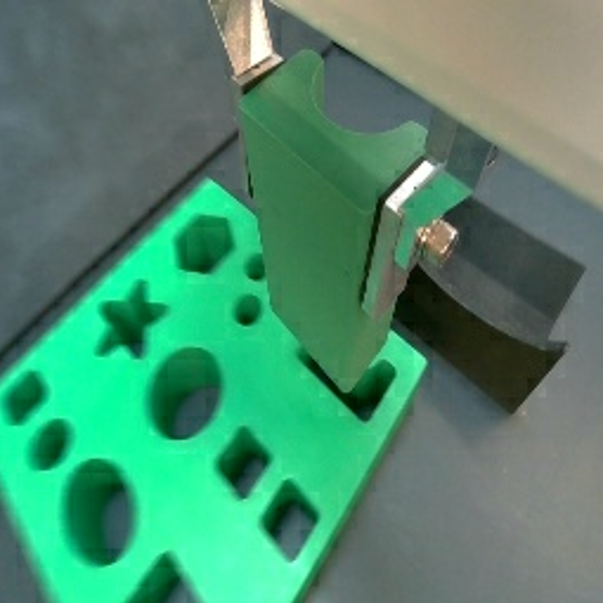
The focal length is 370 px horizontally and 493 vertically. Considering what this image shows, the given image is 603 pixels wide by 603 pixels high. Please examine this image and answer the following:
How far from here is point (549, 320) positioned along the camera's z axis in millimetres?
312

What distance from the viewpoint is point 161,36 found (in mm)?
366

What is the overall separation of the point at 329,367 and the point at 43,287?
0.299 meters

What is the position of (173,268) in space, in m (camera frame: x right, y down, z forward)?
(-0.104, -0.020, 0.298)

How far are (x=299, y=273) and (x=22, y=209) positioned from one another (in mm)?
287

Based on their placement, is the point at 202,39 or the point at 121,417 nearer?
the point at 121,417

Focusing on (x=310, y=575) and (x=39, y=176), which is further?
(x=39, y=176)

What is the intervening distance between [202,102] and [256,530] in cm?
35.0

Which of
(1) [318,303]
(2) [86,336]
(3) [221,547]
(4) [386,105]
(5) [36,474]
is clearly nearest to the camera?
(1) [318,303]

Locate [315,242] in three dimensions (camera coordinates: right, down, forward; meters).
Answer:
(0.005, -0.016, 0.134)

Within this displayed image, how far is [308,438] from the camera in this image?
0.767 ft

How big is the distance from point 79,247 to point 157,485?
0.223 meters

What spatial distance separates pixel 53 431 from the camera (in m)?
0.252

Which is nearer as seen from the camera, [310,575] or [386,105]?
[310,575]

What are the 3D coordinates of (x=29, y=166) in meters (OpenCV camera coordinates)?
(-0.229, -0.085, 0.304)

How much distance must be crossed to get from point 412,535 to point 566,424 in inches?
5.41

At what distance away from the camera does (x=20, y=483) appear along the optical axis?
227 mm

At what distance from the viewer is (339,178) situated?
0.365 ft

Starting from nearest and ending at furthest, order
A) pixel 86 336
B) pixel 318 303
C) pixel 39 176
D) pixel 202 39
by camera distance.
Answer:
pixel 318 303 → pixel 86 336 → pixel 39 176 → pixel 202 39

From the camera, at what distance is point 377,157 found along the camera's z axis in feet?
0.374

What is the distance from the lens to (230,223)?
31.7 cm

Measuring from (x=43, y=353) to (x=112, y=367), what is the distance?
5.8cm

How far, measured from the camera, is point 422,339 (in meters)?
0.316
